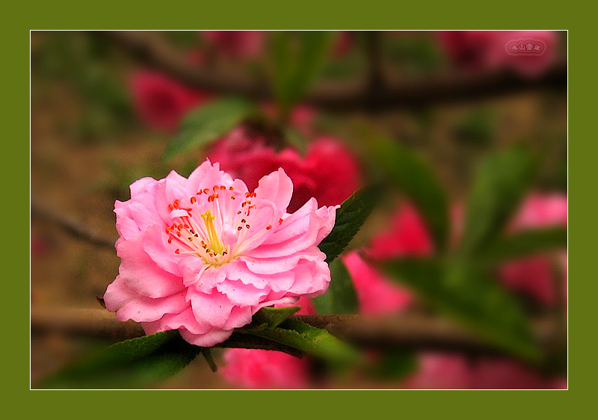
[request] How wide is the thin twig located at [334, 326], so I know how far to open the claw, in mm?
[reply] about 7 mm
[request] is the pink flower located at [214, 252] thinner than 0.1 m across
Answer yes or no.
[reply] yes
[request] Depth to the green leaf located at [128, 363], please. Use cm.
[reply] about 21 cm
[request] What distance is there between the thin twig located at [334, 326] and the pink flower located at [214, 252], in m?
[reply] about 0.03 m
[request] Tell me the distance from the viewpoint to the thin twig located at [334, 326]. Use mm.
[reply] about 216 mm
